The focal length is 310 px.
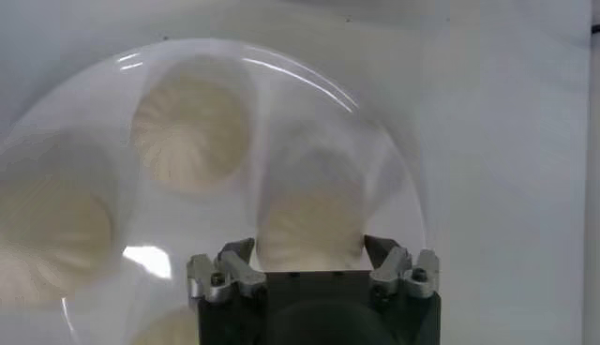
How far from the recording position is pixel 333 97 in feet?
0.783

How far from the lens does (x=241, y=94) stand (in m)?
0.236

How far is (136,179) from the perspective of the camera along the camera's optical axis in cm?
23.0

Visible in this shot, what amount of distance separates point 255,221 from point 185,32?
0.162 m

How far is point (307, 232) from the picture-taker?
9.07 inches

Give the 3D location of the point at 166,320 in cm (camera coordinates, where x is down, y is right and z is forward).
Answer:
(10.5, -10.0, 22.6)

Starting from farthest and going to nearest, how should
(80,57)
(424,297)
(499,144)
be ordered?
(499,144) → (80,57) → (424,297)

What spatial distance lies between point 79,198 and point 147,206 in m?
0.044

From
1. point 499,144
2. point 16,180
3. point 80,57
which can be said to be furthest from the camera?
point 499,144

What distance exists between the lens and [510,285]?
0.271 m

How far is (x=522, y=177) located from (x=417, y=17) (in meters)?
0.174

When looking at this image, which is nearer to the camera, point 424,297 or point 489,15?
point 424,297

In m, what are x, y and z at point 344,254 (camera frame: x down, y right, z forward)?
(0.057, 0.031, 0.229)

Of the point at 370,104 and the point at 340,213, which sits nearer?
the point at 340,213

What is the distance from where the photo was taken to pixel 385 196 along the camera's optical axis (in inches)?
9.60

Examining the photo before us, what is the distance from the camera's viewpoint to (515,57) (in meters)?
0.287

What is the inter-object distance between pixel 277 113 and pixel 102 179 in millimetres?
138

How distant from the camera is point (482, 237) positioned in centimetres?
27.0

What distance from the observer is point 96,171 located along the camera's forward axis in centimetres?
22.2

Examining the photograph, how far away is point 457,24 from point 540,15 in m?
0.088

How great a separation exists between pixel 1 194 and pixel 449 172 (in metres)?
0.331

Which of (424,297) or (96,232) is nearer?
(424,297)

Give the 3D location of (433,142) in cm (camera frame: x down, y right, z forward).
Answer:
(-3.2, 11.5, 27.0)
